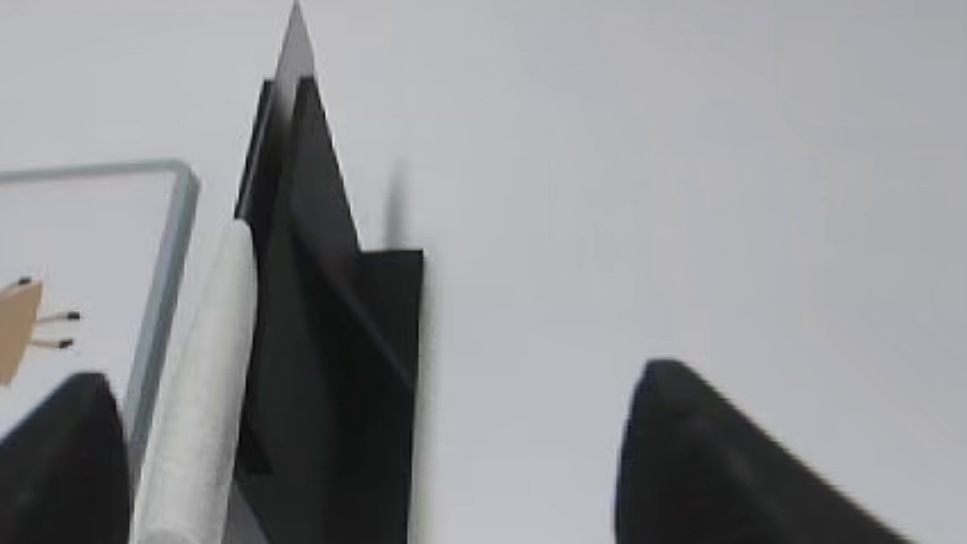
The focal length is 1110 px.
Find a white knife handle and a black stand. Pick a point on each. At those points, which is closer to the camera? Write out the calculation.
White knife handle: pixel (192, 447), depth ≈ 29.7 cm
Black stand: pixel (324, 454), depth ≈ 42.4 cm
Depths: 29.7 < 42.4
Closer to the camera: white knife handle
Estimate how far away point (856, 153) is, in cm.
52.2
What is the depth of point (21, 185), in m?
0.587
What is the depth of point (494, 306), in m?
0.495
